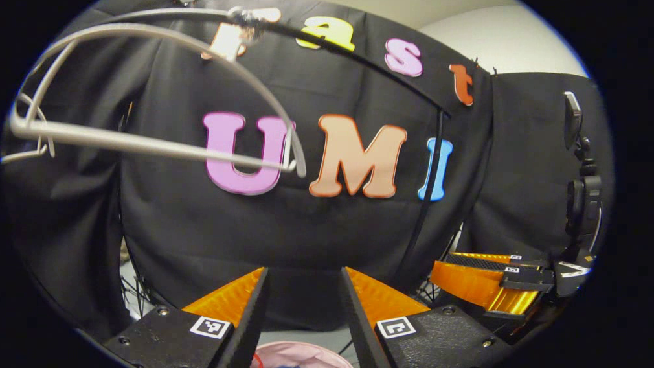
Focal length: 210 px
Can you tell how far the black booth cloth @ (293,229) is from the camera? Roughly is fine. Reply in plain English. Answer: The camera is 67 cm from the black booth cloth @ (293,229).
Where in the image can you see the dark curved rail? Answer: (375,67)
